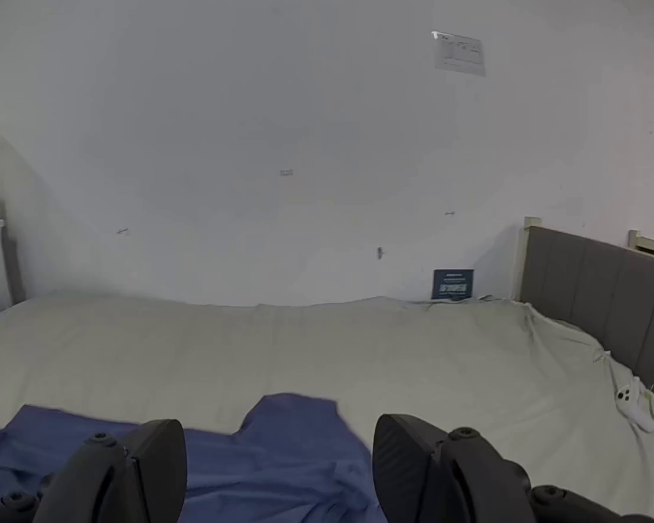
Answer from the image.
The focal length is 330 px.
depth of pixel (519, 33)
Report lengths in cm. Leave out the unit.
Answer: 110.0
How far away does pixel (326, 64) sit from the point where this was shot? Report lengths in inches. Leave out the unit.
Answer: 42.8
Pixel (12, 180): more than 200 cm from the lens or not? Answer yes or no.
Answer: No
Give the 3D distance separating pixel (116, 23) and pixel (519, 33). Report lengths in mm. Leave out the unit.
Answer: 1696
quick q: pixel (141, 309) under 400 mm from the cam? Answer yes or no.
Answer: No
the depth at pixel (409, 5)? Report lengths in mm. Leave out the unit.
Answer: 1054
